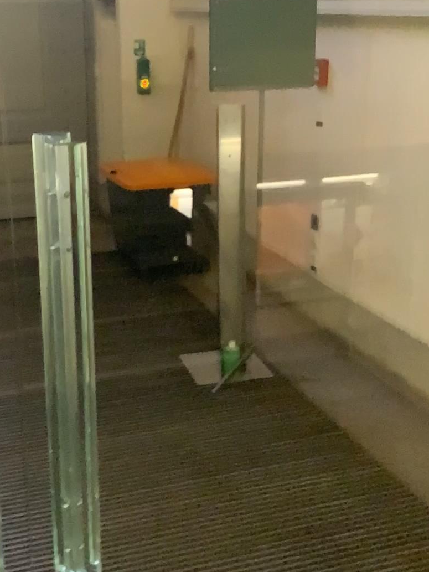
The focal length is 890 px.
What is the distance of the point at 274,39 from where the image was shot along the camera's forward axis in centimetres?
401

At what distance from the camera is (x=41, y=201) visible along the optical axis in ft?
6.37

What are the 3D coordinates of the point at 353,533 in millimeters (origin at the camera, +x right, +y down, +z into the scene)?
(487, 872, 3188)

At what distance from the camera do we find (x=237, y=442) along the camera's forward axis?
384 cm

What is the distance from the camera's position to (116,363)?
15.1 feet

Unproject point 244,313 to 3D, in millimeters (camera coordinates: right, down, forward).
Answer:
(156, 140, 4556)

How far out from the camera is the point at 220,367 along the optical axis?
174 inches

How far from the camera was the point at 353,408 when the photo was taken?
412 cm

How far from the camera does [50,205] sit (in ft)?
6.36

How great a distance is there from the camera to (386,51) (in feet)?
13.7

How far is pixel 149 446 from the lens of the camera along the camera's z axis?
3785 millimetres
